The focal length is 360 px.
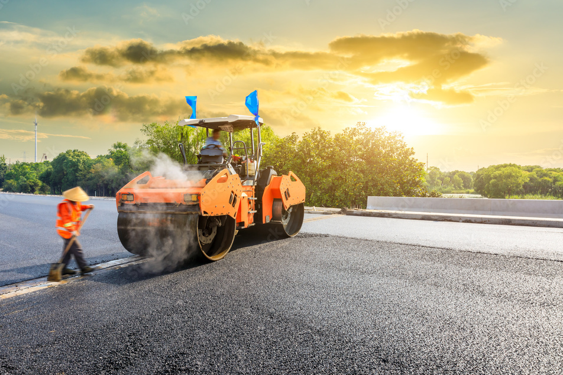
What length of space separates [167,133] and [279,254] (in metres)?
27.4

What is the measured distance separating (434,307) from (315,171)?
59.5 ft

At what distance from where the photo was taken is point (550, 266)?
564 cm

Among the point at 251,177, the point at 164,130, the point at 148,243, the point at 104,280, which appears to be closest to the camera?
the point at 104,280

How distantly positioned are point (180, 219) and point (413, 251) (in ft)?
13.8

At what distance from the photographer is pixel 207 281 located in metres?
4.70

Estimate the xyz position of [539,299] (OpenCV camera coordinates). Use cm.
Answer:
(291, 126, 415)

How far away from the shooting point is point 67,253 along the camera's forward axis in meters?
4.95

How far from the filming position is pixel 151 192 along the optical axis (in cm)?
547

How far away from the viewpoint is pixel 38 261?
234 inches

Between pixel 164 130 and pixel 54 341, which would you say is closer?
pixel 54 341

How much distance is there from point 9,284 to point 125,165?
212ft

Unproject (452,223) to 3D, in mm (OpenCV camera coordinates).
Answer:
(5306, 1121, 11388)

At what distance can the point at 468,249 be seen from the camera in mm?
6927

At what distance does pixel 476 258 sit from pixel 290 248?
3.18m

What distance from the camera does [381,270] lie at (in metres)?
5.32

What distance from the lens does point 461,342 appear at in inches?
120

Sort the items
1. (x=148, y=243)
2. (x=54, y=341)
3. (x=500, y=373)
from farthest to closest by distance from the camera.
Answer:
(x=148, y=243)
(x=54, y=341)
(x=500, y=373)

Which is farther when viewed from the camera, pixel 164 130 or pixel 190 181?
pixel 164 130

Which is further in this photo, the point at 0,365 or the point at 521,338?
the point at 521,338

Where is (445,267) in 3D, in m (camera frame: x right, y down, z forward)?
(2.47, 1.21, 5.54)

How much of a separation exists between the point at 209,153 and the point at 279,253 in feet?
7.23

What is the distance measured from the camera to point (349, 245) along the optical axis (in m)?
7.10
